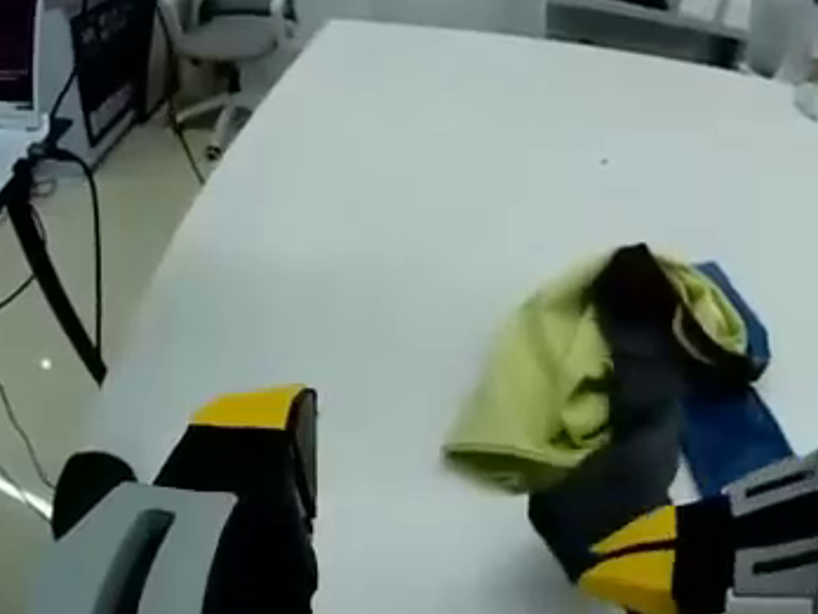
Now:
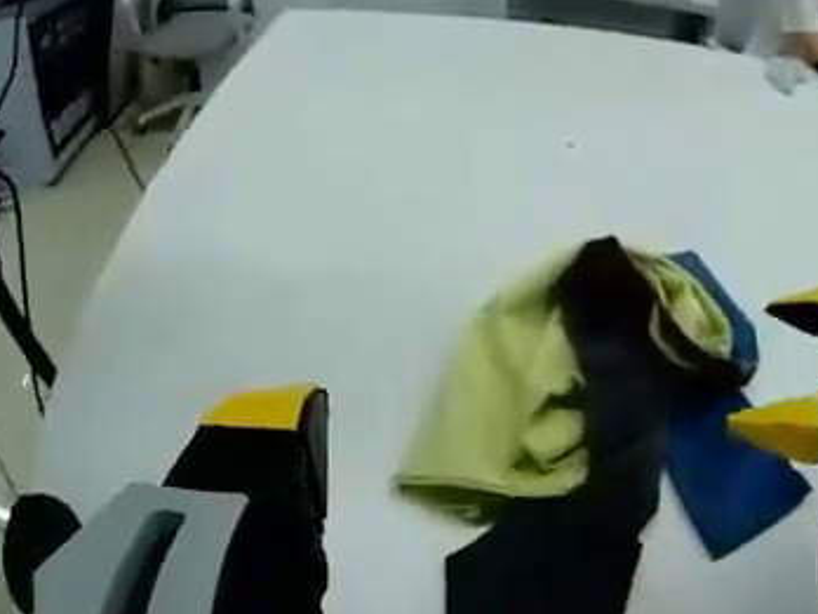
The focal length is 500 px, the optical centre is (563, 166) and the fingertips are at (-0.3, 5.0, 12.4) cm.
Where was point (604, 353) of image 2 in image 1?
[632, 345]
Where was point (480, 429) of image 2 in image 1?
[523, 406]
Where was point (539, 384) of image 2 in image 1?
[574, 370]
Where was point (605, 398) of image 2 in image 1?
[631, 385]
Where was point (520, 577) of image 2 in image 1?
[551, 539]
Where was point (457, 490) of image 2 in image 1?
[502, 458]
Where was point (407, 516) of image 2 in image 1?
[452, 483]
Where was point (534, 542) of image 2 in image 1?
[566, 510]
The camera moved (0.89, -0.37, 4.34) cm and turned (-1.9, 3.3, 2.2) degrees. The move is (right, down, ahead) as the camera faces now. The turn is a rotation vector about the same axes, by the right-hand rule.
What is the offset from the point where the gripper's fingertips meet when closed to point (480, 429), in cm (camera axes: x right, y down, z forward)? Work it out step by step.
Same point in image 1: (523, 406)
Lens distortion: too large to triangulate
Depth by eye: about 25.9 cm
Right of the camera: about -4.8 cm
Down from the camera: about 15.3 cm
Offset = (right, down, depth) - fingertips = (-4.8, 15.3, 25.9) - (-0.3, 5.0, 12.4) = (-4.5, 10.3, 13.5) cm
Is that point where the fingertips would close? no
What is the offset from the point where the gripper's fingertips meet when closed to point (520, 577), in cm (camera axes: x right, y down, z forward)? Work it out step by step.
Same point in image 1: (551, 539)
Lens distortion: too large to triangulate
Depth by eye: about 18.8 cm
Right of the camera: about -2.2 cm
Down from the camera: about 20.8 cm
Offset = (right, down, depth) - fingertips = (-2.2, 20.8, 18.8) - (-0.3, 5.0, 12.4) = (-1.9, 15.8, 6.4) cm
Is that point where the fingertips would close? no
